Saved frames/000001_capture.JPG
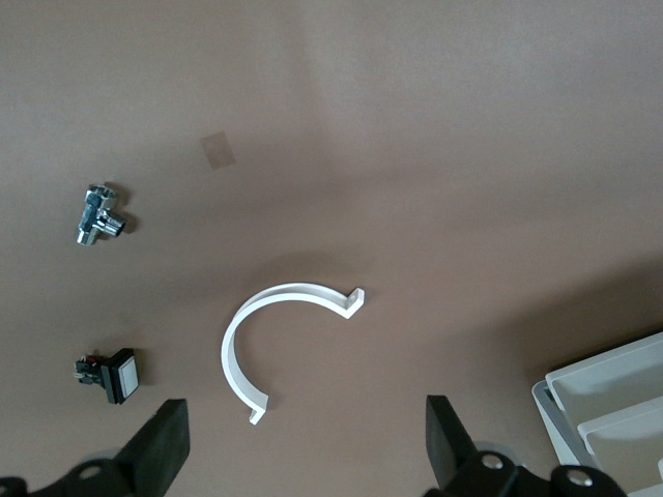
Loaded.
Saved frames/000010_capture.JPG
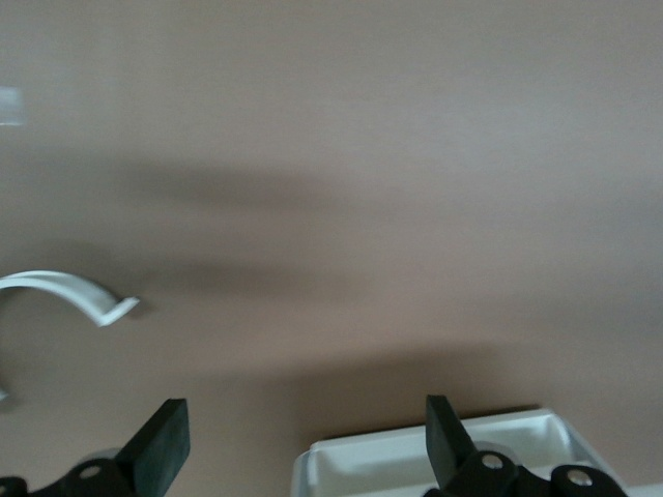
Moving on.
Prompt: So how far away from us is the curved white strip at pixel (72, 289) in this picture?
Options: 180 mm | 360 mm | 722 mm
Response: 360 mm

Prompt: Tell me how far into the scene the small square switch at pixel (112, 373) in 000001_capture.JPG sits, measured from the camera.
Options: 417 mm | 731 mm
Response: 417 mm

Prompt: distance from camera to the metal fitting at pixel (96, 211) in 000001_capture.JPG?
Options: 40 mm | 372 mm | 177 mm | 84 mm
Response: 372 mm

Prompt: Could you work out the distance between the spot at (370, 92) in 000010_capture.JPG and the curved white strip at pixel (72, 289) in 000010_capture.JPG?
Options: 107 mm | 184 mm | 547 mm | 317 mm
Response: 317 mm

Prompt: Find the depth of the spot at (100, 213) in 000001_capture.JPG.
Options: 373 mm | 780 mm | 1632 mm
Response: 373 mm

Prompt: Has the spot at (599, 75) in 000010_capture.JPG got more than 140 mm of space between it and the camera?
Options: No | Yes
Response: Yes

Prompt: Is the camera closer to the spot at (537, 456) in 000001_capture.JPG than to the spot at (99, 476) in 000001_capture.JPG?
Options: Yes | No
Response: No

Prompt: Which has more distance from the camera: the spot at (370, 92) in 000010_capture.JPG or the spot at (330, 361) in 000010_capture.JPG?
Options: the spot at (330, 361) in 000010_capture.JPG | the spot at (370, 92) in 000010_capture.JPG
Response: the spot at (330, 361) in 000010_capture.JPG

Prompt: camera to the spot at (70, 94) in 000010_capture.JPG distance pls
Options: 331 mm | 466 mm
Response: 331 mm

